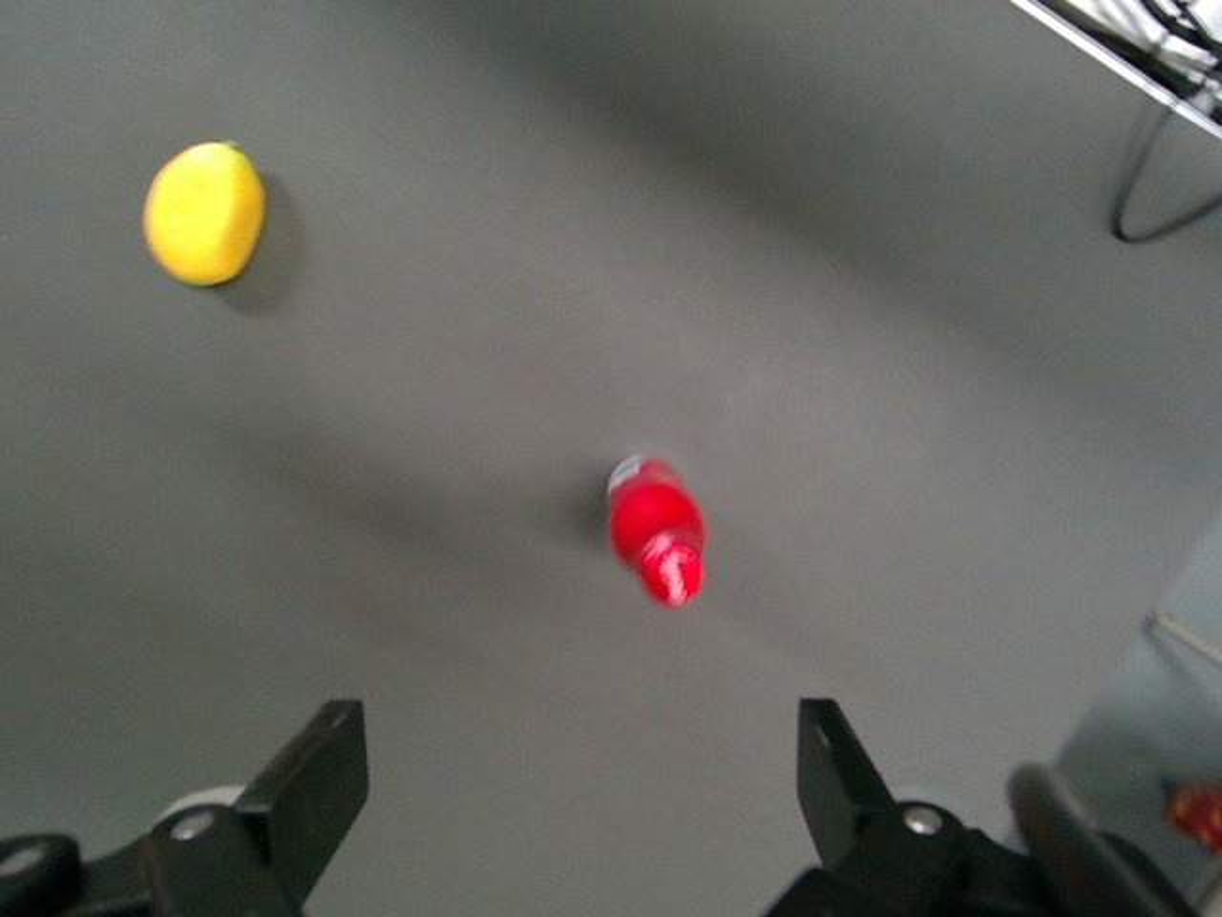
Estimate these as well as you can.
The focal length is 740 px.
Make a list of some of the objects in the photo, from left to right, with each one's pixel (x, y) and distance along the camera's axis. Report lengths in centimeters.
1. yellow lemon: [205, 209], 41.2 cm
2. red object: [655, 524], 34.8 cm

